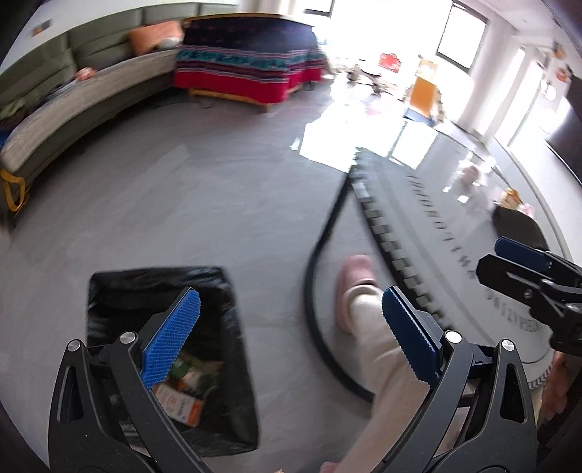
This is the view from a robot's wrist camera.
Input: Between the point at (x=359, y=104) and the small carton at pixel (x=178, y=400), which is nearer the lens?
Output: The small carton at pixel (x=178, y=400) is nearer the lens.
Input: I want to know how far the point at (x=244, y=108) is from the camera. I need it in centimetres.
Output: I'd estimate 135.6 cm.
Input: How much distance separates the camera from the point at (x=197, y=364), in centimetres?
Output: It's roughly 41.4 cm from the lens.
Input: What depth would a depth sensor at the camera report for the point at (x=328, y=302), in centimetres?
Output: Close to 63.3 cm.
